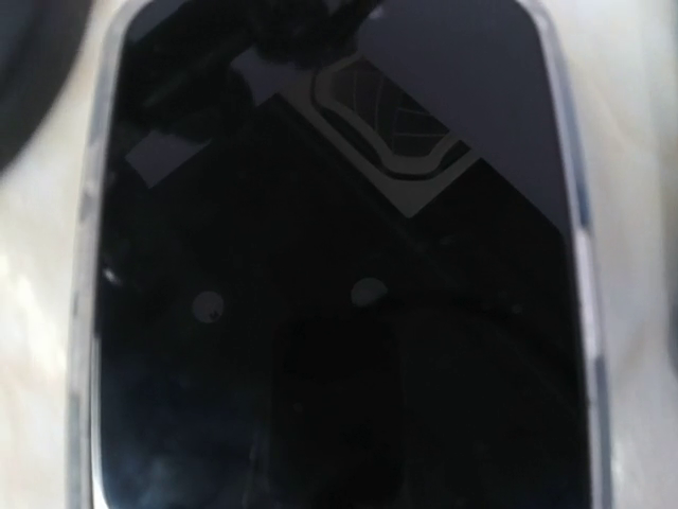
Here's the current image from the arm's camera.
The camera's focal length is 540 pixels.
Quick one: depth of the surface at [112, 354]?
92 mm
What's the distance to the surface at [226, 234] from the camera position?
96 mm
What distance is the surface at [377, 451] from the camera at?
89 mm
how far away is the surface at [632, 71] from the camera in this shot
108 mm
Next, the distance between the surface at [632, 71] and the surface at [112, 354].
122 mm
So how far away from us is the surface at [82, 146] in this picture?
103 mm
